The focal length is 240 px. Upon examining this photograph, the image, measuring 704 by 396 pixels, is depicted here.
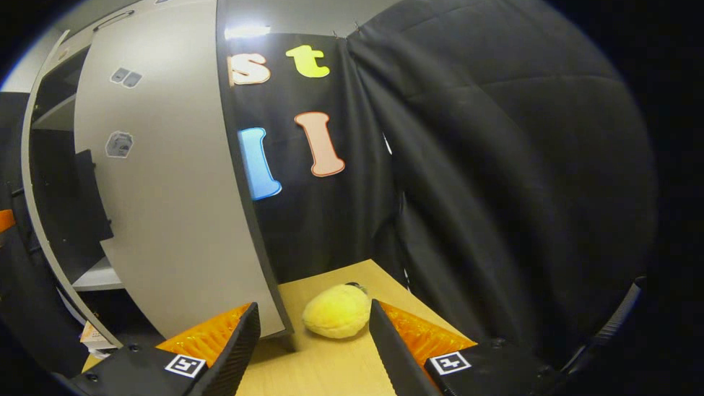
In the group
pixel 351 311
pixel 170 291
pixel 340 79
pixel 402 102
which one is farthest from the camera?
pixel 340 79

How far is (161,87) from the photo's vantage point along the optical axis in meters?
0.214

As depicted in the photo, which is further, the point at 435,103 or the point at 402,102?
the point at 402,102

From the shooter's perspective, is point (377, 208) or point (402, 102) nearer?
point (402, 102)

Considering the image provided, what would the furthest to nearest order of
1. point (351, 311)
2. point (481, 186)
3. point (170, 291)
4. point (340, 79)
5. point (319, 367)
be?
1. point (340, 79)
2. point (481, 186)
3. point (351, 311)
4. point (319, 367)
5. point (170, 291)

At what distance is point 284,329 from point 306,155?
0.732 m

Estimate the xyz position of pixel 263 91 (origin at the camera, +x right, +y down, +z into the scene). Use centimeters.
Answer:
(-34.8, -51.7, 82.1)

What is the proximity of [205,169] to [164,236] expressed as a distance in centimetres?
13.7

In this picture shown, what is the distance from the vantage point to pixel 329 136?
986mm

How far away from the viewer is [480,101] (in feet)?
2.025

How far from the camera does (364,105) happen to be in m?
1.071

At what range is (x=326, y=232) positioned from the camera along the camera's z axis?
977 millimetres

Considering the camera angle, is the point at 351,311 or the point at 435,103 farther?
the point at 435,103

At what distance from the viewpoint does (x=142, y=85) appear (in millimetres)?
193

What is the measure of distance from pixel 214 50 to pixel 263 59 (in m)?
0.768

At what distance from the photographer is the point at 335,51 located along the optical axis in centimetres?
105.9

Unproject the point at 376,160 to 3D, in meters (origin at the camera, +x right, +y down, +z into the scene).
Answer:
(0.119, -0.198, 1.069)

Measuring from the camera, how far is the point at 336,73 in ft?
3.444

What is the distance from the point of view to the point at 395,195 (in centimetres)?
110.6

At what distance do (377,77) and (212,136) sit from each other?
965 mm

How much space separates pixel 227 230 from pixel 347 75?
3.663 ft

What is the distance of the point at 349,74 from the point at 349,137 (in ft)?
1.401

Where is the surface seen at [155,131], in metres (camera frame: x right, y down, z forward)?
(-0.272, -0.115, 0.226)
